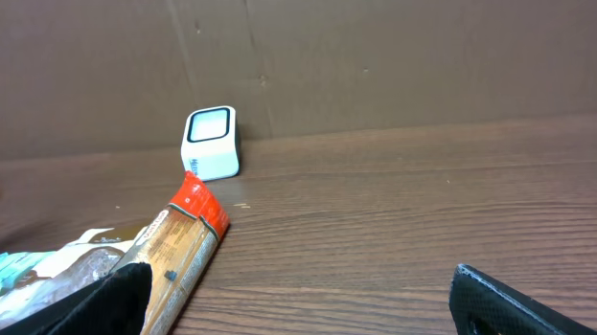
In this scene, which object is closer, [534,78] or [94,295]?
[94,295]

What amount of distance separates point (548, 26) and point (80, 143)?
37.60 inches

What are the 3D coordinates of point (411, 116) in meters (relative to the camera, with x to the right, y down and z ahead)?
(0.212, -0.096, 0.581)

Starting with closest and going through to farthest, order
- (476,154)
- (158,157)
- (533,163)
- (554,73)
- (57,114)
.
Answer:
(533,163)
(476,154)
(554,73)
(158,157)
(57,114)

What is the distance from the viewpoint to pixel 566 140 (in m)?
0.46

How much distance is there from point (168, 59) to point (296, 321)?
53.9 cm

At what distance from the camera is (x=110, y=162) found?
66.3 cm

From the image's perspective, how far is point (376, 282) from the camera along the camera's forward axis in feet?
0.96

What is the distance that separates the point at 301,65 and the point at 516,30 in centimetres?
35.1

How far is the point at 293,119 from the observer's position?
620mm

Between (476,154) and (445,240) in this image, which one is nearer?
(445,240)

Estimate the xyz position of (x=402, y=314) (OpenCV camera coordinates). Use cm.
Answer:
(8.8, 12.4, 26.1)

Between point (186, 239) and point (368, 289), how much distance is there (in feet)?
0.60

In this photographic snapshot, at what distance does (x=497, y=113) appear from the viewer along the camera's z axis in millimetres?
554

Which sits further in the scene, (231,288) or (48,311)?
(231,288)

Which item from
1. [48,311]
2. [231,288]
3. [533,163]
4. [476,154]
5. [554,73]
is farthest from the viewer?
[554,73]

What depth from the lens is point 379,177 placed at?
1.479 feet

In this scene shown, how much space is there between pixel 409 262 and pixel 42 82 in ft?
2.66

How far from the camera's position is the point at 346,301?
28.0 cm

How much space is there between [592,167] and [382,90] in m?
0.31

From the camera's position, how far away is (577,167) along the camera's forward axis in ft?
1.32

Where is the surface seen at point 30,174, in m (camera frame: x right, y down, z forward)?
(-0.588, 0.016, 0.674)

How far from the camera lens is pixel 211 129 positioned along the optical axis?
525 millimetres
